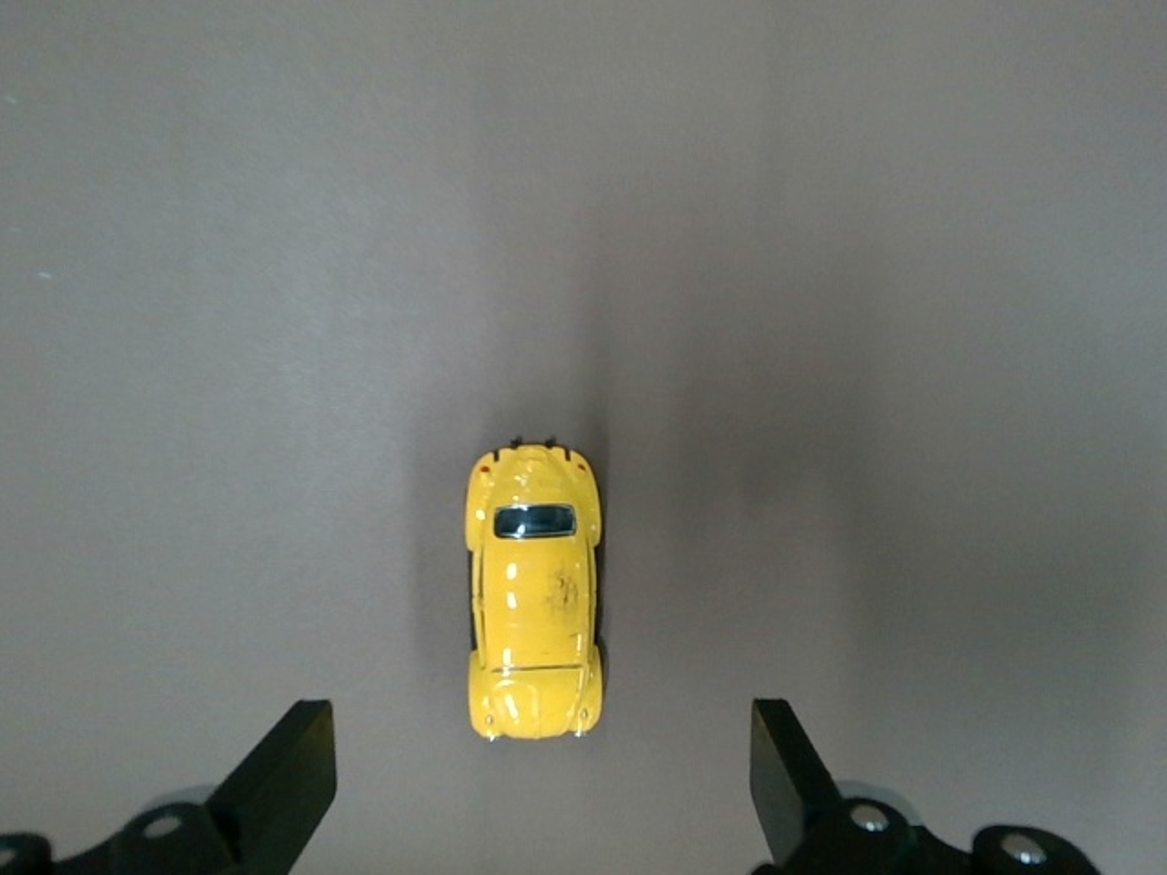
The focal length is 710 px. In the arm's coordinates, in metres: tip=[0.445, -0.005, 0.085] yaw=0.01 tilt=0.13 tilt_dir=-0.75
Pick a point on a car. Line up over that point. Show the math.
Car: at (533, 591)
Going straight down, the gripper lands at: (538, 608)
Error right in the image ≈ -0.001 m
Error up in the image ≈ 0.005 m
Image right, in the arm's axes = (cos(yaw), sin(yaw)) = (cos(0.01), sin(0.01)) = (1.000, 0.010)
Image up, in the arm's axes = (-sin(yaw), cos(yaw)) = (-0.010, 1.000)
Move = error right · image right + error up · image up = -0.001 · (1.000, 0.010) + 0.005 · (-0.010, 1.000) = (-0.001, 0.005) m
Target = tip + move = (0.445, -0.005) + (-0.001, 0.005) = (0.444, 0.000) m
Length of the move = √((-0.001)² + 0.005²) = 0.005 m
Lined up before moving (within 0.02 m)? 0.005 < 0.02, so yes
